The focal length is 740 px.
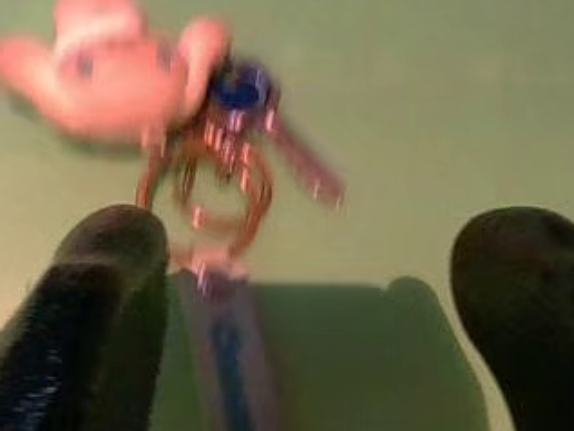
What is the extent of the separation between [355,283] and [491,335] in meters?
0.066

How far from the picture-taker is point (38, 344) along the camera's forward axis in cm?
6.7

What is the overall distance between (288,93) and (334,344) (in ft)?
0.221

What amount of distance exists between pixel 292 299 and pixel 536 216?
0.074 meters

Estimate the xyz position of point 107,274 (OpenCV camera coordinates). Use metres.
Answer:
(-0.019, 0.006, 0.078)

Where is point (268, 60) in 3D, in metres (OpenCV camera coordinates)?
(-0.005, -0.041, 0.191)

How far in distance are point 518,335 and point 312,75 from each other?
4.55 inches

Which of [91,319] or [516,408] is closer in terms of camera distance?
[91,319]

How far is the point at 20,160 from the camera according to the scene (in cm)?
16.6

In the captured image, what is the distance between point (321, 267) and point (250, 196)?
23mm

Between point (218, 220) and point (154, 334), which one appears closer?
point (154, 334)

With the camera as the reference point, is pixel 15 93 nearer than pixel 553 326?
No

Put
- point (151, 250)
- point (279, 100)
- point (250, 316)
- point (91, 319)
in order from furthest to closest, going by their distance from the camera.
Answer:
1. point (279, 100)
2. point (250, 316)
3. point (151, 250)
4. point (91, 319)

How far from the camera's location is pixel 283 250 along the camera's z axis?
0.166m

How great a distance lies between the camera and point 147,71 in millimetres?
154

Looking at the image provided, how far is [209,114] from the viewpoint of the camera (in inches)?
6.65

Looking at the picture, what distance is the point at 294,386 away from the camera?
15.0cm

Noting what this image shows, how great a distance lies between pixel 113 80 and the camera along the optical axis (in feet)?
0.501

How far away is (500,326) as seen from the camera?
0.096 m

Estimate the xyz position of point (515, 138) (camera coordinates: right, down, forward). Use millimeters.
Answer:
(60, -20, 194)

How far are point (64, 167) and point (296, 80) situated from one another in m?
0.063

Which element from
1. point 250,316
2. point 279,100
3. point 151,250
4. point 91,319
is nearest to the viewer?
point 91,319

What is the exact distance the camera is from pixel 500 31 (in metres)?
0.211
